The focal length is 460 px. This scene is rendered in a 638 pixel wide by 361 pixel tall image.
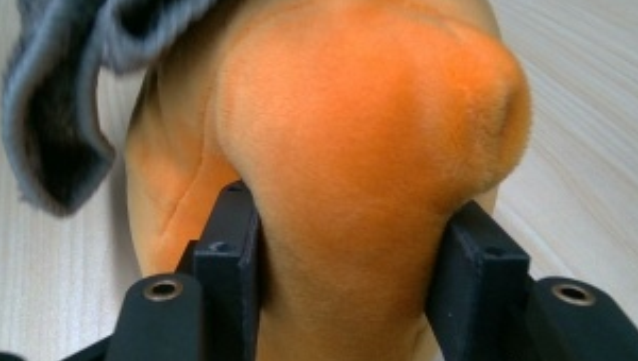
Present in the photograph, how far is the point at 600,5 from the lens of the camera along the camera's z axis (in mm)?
338

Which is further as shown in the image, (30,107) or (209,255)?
(30,107)

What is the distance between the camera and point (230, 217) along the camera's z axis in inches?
3.15

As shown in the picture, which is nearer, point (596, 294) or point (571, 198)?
point (596, 294)

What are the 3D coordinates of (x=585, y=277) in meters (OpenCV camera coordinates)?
(0.100, 0.036, 0.178)

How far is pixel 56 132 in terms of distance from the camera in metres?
0.117

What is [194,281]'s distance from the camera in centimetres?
6.8

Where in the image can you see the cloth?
[86,22]

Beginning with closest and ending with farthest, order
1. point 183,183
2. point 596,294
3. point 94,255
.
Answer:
point 596,294, point 183,183, point 94,255

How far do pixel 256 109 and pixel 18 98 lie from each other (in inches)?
2.71

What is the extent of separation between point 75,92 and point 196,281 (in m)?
0.071

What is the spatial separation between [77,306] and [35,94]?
9.1cm

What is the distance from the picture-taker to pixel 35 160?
11.5cm

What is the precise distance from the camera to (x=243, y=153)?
78 millimetres

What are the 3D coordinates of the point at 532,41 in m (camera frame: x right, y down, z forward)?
(0.136, -0.089, 0.301)

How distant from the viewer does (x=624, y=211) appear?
0.660 feet

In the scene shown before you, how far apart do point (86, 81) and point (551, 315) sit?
108 mm

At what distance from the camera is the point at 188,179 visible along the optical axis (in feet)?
0.314
